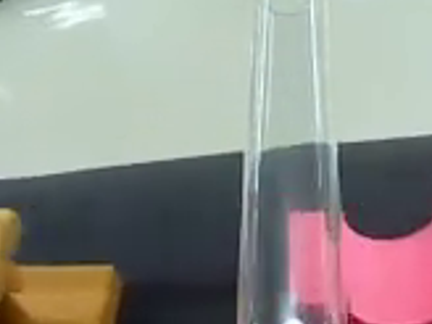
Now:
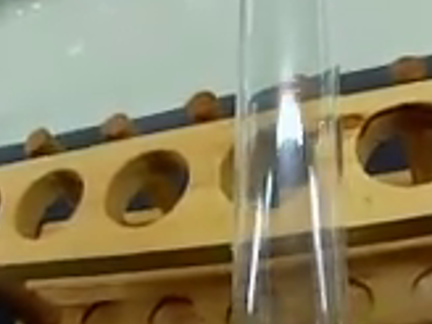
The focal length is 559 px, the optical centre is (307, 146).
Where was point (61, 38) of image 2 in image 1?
out of view
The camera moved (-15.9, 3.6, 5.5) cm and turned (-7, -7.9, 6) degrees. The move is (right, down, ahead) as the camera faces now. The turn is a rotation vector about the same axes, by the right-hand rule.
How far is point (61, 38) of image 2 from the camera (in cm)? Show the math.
In image 1: out of view, so can't triangulate
Depth by eye ≈ 208.1 cm
